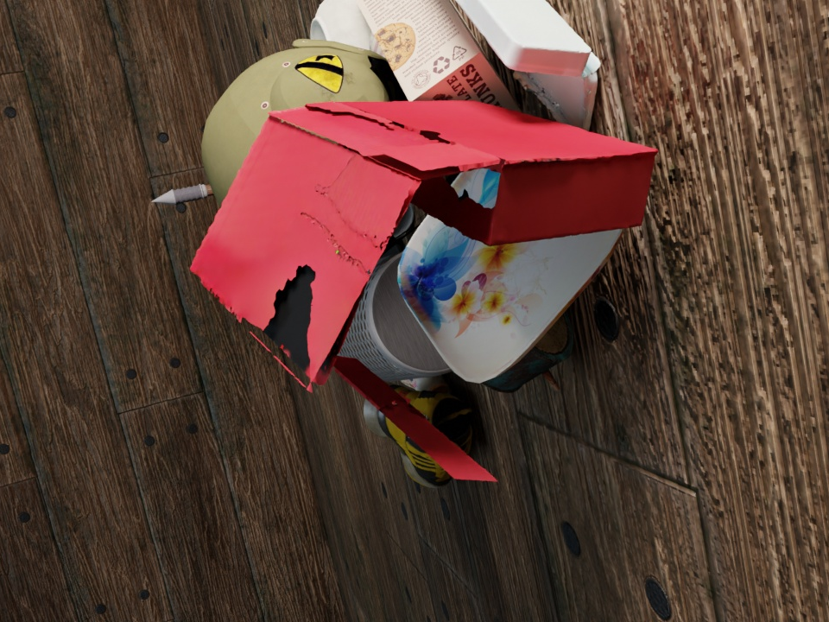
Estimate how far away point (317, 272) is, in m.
0.45
